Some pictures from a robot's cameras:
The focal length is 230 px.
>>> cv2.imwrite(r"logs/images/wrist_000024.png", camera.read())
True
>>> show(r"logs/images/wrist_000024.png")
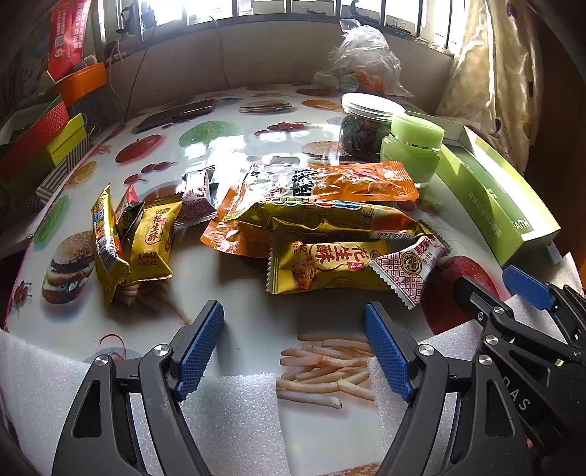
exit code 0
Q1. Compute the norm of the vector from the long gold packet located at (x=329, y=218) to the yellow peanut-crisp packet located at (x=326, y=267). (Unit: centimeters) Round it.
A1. Around 3 centimetres.

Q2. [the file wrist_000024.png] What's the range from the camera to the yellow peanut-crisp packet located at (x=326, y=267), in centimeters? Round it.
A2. Around 12 centimetres.

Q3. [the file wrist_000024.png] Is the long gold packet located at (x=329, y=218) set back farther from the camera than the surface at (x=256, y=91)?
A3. No.

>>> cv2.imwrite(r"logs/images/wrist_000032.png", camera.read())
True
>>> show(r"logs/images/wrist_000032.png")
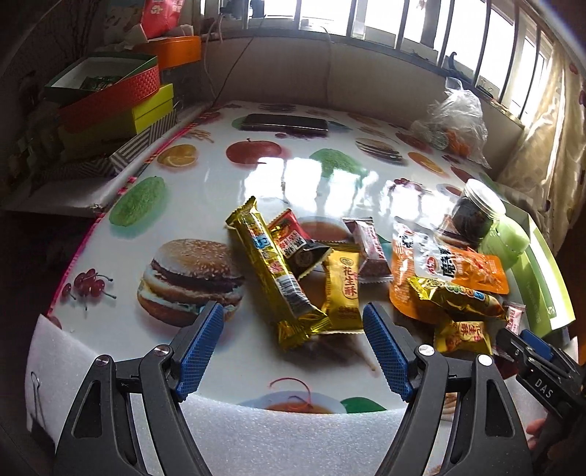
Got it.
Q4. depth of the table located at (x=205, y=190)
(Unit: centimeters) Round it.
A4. Around 24 centimetres.

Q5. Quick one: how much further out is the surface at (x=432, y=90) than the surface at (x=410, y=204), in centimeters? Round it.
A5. Around 17 centimetres.

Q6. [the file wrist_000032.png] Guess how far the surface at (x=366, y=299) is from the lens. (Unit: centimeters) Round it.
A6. Around 17 centimetres.

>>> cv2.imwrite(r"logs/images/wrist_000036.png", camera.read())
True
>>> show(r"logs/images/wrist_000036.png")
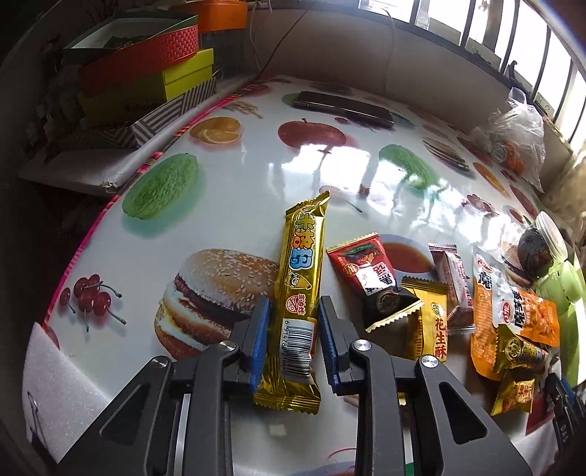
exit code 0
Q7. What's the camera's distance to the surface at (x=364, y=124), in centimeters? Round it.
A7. Around 29 centimetres.

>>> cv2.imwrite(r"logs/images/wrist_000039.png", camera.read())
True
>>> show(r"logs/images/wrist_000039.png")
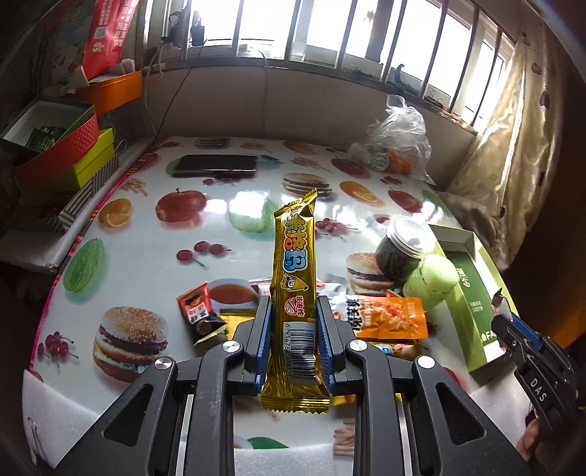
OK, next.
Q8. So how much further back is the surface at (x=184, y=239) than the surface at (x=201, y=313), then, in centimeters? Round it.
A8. Around 8 centimetres.

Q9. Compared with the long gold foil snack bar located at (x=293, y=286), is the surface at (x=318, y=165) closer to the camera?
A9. No.

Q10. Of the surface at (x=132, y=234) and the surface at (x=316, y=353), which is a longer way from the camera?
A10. The surface at (x=132, y=234).

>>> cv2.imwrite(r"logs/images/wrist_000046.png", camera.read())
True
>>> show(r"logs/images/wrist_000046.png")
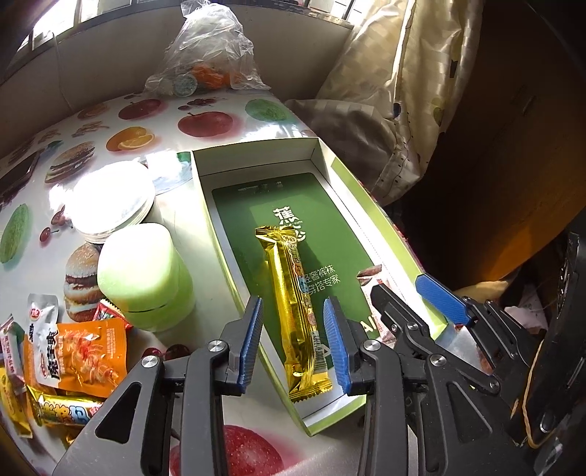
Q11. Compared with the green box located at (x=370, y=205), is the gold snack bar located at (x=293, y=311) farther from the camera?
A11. No.

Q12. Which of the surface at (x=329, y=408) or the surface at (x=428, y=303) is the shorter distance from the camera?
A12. The surface at (x=329, y=408).

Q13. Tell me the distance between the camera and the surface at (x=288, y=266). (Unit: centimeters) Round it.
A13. Around 16 centimetres.

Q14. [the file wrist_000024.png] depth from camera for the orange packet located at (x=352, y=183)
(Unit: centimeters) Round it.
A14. Around 16 centimetres.

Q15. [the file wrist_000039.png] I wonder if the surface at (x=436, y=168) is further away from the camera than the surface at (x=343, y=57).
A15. Yes.

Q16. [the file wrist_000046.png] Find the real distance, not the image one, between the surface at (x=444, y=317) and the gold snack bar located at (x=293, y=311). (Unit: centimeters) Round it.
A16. Around 13 centimetres.

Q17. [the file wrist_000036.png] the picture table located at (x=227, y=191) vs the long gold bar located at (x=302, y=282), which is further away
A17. The picture table.

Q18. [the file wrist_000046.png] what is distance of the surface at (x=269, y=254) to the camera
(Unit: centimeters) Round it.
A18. Around 17 centimetres.

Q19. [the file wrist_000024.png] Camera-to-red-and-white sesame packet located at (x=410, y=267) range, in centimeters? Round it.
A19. Around 11 centimetres.

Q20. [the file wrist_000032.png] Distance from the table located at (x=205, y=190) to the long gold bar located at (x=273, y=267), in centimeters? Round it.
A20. Around 15 centimetres.

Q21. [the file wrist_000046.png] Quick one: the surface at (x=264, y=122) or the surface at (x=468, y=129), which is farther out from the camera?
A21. The surface at (x=468, y=129).

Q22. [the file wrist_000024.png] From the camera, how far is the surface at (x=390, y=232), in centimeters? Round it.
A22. Around 13 centimetres.

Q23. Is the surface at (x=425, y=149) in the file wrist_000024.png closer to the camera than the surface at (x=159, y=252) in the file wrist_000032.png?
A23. Yes.

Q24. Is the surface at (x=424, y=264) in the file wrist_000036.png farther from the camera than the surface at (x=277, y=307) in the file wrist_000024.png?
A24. Yes.

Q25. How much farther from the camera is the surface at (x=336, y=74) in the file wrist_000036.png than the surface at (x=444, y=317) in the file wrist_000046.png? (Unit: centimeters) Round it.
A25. 26 centimetres.

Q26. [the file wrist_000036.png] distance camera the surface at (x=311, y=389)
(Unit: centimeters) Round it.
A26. Around 9 centimetres.

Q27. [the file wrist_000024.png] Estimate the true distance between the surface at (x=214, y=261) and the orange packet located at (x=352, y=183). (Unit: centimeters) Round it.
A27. Around 11 centimetres.

